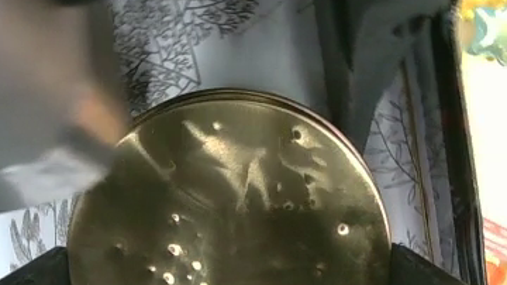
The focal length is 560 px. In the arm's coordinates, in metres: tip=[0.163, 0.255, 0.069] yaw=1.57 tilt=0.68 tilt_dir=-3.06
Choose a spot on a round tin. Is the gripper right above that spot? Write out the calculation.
Round tin: pixel (228, 246)
Going straight down, the gripper lands at: (232, 259)
Offset right in the image ≈ 0.000 m
Offset up in the image ≈ 0.007 m
Image right, in the arm's axes = (cos(yaw), sin(yaw)) = (cos(1.57), sin(1.57)) = (0.001, 1.000)
Image up, in the arm's axes = (-sin(yaw), cos(yaw)) = (-1.000, 0.001)
Move = offset right × image right + offset up × image up = 0.000 × (0.001, 1.000) + 0.007 × (-1.000, 0.001) = (-0.007, 0.000) m
Goal = tip + move = (0.163, 0.255) + (-0.007, 0.000) = (0.156, 0.255) m
Length of the move = √((-0.007)² + 0.000²) = 0.007 m
Lined up (within 0.02 m)? 0.007 < 0.02, so yes
